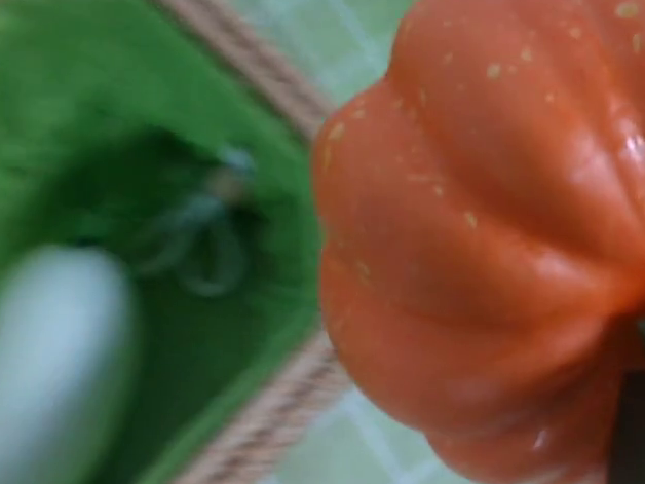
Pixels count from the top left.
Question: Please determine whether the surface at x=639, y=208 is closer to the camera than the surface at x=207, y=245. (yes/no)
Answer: Yes

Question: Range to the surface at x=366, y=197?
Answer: The depth is 0.102 m.

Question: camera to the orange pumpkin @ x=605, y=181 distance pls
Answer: The camera is 0.093 m from the orange pumpkin @ x=605, y=181.

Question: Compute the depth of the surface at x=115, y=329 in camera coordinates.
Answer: The depth is 0.341 m.

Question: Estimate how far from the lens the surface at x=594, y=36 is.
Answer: About 0.096 m.

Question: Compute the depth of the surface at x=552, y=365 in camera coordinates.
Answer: The camera is 0.104 m from the surface at x=552, y=365.

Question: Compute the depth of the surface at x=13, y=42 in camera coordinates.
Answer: That's 0.301 m.

